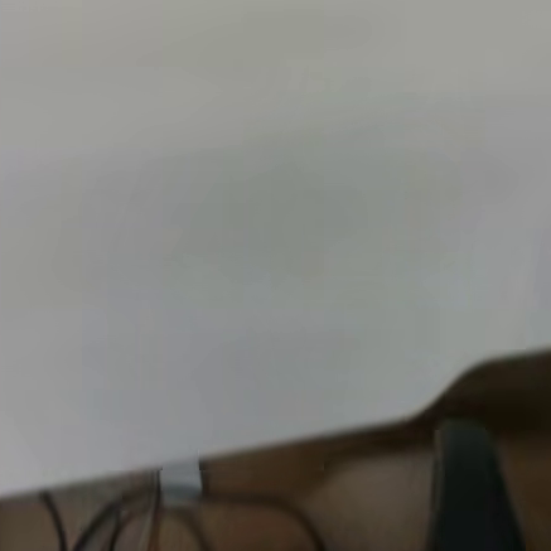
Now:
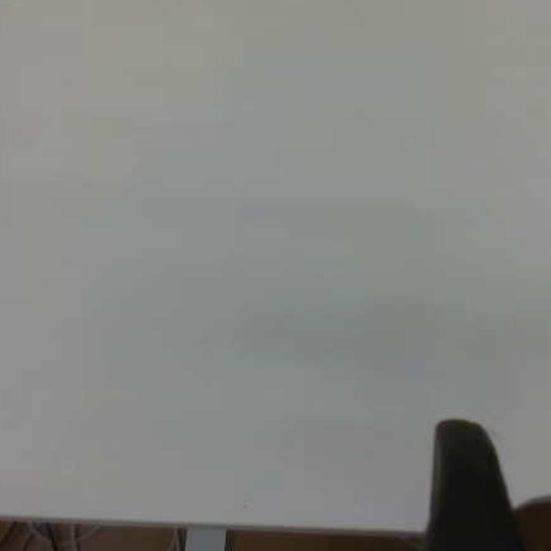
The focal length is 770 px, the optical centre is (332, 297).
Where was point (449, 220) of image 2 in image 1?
[339, 78]
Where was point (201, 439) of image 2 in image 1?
[124, 376]
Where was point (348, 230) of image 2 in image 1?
[231, 111]
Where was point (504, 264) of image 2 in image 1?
[406, 117]
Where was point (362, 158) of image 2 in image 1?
[229, 22]
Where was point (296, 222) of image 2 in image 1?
[172, 114]
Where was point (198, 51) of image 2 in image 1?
out of view
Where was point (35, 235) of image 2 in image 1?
out of view
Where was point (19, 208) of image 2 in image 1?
out of view
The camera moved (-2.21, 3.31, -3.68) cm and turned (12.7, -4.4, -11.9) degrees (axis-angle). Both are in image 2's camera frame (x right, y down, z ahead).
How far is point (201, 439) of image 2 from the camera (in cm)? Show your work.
Match in image 1: (124, 376)
Lens distortion: small
Without the rotation = (124, 376) rotated by (-12.7, 4.4, 11.9) degrees = (149, 510)
Parallax in y = 510 - 439 = 71 px
Pixels from centre = 510 - 297 = 213 px
Depth = (focal length * move down - pixels from centre * move ahead) / parallax = (770 * 3.31 - 213 * (-3.68)) / 71 = (2548.7 - (-783.84)) / 71 = 3332.54 / 71 = 46.9 cm
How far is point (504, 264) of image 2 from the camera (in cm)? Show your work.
Match in image 1: (406, 117)
Lens distortion: small
Without the rotation = (406, 117) rotated by (-12.7, 4.4, 11.9) degrees = (481, 314)
Parallax in y = 314 - 264 = 50 px
Pixels from centre = 314 - 297 = 17 px
Depth = (focal length * move down - pixels from centre * move ahead) / parallax = (770 * 3.31 - 17 * (-3.68)) / 50 = (2548.7 - (-62.56)) / 50 = 2611.26 / 50 = 52.2 cm
